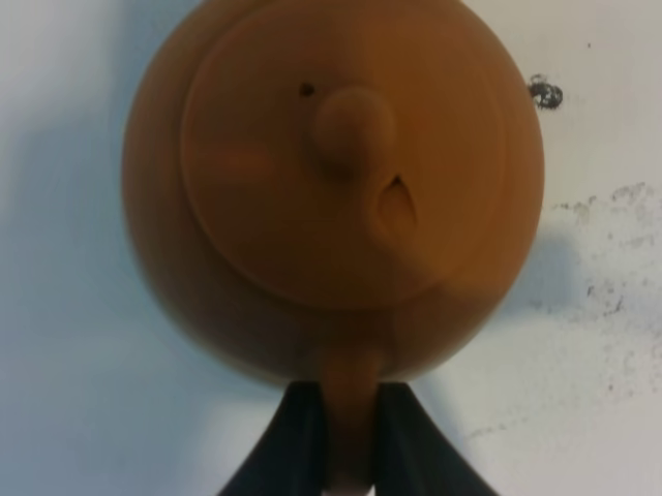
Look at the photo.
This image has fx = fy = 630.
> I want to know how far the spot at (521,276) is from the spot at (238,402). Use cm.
9 cm.
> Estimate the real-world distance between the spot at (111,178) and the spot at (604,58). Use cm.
14 cm.
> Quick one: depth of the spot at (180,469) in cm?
18 cm.
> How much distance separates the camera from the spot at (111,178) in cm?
17 cm.
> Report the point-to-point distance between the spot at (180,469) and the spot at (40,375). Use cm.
5 cm.
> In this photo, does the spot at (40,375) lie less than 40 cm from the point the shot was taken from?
Yes.
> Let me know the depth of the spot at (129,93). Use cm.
17 cm.
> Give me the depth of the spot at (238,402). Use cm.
18 cm.
